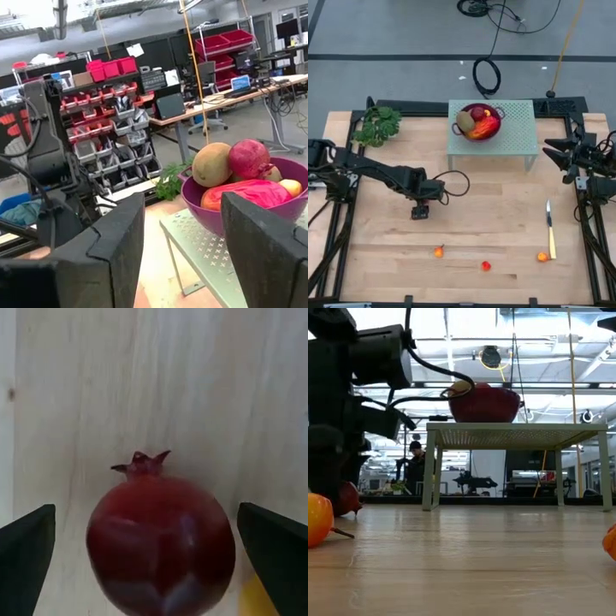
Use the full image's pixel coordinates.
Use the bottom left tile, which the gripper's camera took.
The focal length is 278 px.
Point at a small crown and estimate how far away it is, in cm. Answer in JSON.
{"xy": [141, 466], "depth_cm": 10.2}
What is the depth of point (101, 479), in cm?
11.5
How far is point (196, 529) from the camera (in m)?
0.079
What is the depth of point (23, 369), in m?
0.110
